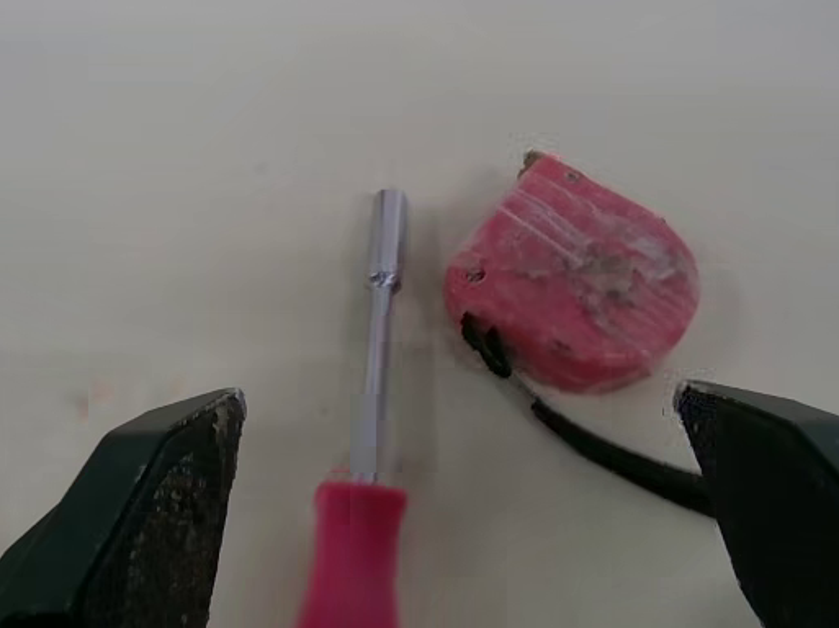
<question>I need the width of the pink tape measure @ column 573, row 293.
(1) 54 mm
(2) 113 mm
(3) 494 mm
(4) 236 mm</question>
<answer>(1) 54 mm</answer>
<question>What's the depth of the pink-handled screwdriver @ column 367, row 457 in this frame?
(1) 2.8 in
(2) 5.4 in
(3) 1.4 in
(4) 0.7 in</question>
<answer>(2) 5.4 in</answer>
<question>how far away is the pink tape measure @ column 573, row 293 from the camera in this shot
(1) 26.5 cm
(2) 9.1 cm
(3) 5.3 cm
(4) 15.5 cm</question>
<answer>(4) 15.5 cm</answer>
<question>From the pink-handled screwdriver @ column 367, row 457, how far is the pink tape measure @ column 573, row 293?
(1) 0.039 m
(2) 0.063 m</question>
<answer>(2) 0.063 m</answer>
